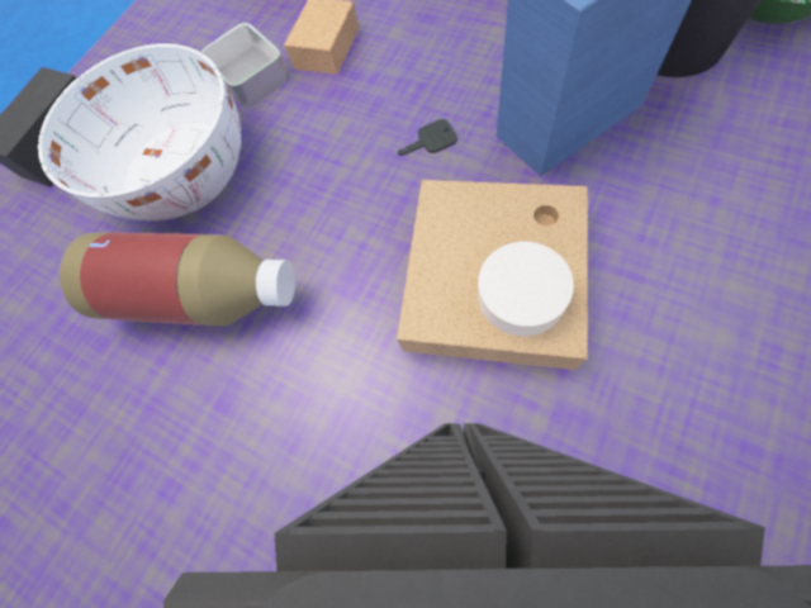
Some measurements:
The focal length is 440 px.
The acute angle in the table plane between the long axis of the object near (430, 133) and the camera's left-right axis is 24°.
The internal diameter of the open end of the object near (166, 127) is 14 cm.
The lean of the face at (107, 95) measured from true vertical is 8°.
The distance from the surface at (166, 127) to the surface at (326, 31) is 17 cm.
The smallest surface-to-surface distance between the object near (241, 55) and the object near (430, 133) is 14 cm.
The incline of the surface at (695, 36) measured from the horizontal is 87°.
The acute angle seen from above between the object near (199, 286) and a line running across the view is 6°.
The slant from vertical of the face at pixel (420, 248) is 90°.
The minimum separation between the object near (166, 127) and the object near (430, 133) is 12 cm.
